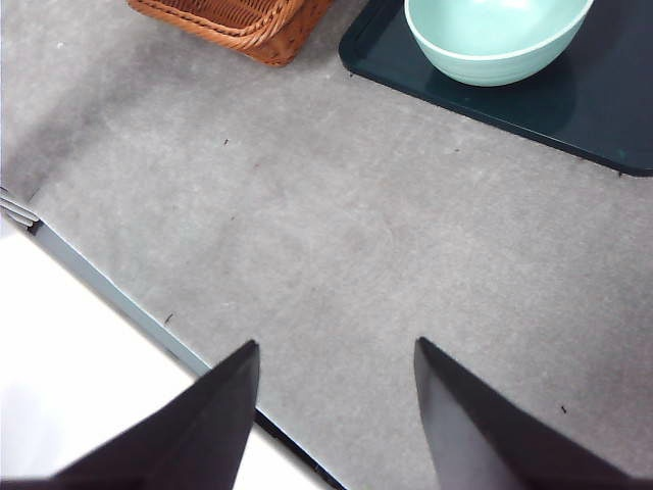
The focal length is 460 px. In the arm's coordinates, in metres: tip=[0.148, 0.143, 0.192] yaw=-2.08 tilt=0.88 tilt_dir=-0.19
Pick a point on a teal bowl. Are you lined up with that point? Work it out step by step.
Teal bowl: pixel (486, 43)
Spot straight below the gripper: (438, 416)
Gap right in the image ≈ 0.060 m
Gap up in the image ≈ 0.262 m
Image right, in the arm's axes = (cos(yaw), sin(yaw)) = (cos(-2.08), sin(-2.08)) = (-0.487, -0.873)
Image up, in the arm's axes = (-sin(yaw), cos(yaw)) = (0.873, -0.487)
Move = gap right × image right + gap up × image up = 0.060 × (-0.487, -0.873) + 0.262 × (0.873, -0.487) = (0.200, -0.180) m
Goal = tip + move = (0.148, 0.143) + (0.200, -0.180) = (0.348, -0.037) m
Length of the move = √(0.200² + (-0.180)²) = 0.269 m
Lined up (within 0.02 m)? 0.269 ≥ 0.02, so no
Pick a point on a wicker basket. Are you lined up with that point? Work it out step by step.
Wicker basket: pixel (266, 30)
Spot straight below the gripper: (438, 416)
Gap right in the image ≈ -0.095 m
Gap up in the image ≈ 0.271 m
Image right, in the arm's axes = (cos(yaw), sin(yaw)) = (cos(-2.08), sin(-2.08)) = (-0.487, -0.873)
Image up, in the arm's axes = (-sin(yaw), cos(yaw)) = (0.873, -0.487)
Move = gap right × image right + gap up × image up = -0.095 × (-0.487, -0.873) + 0.271 × (0.873, -0.487) = (0.283, -0.049) m
Goal = tip + move = (0.148, 0.143) + (0.283, -0.049) = (0.431, 0.094) m
Length of the move = √(0.283² + (-0.049)²) = 0.287 m
Lined up (within 0.02 m)? 0.287 ≥ 0.02, so no
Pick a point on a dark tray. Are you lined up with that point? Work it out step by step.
Dark tray: pixel (586, 106)
Spot straight below the gripper: (438, 416)
Gap right in the image ≈ 0.115 m
Gap up in the image ≈ 0.192 m
Image right, in the arm's axes = (cos(yaw), sin(yaw)) = (cos(-2.08), sin(-2.08)) = (-0.487, -0.873)
Image up, in the arm's axes = (-sin(yaw), cos(yaw)) = (0.873, -0.487)
Move = gap right × image right + gap up × image up = 0.115 × (-0.487, -0.873) + 0.192 × (0.873, -0.487) = (0.112, -0.194) m
Goal = tip + move = (0.148, 0.143) + (0.112, -0.194) = (0.260, -0.051) m
Length of the move = √(0.112² + (-0.194)²) = 0.224 m
Lined up (within 0.02 m)? 0.224 ≥ 0.02, so no
